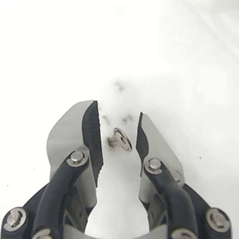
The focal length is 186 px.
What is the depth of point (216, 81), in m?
0.13
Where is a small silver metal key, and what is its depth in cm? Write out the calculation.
Position in the image: (121, 139)
Endpoints: (111, 134), (129, 152)
Size in pixels = √((129 − 111)² + (152 − 134)²) = 25 px
True size ≈ 1.9 cm
Depth = focal length × true size ÷ size in pixels = 186 × 1.9 ÷ 25 = 14.1 cm
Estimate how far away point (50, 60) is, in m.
0.17
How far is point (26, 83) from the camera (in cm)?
17.6
